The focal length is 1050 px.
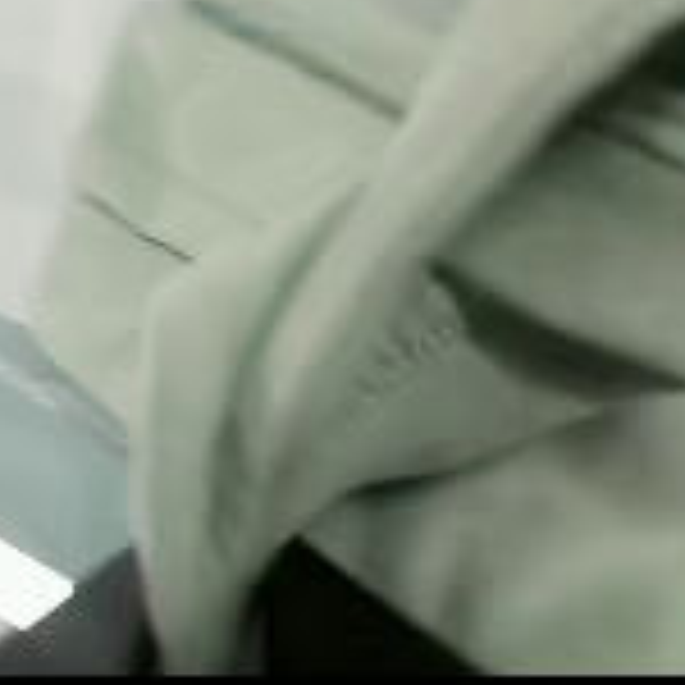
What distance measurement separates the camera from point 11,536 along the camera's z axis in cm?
38.6

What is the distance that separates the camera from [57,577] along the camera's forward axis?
1.231 feet

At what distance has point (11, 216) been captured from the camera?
36.3 cm

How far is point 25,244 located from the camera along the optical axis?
361 mm

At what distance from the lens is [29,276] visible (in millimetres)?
363

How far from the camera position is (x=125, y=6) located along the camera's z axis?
1.072 ft

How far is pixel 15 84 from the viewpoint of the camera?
1.156 feet

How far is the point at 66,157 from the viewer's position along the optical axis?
34.7cm
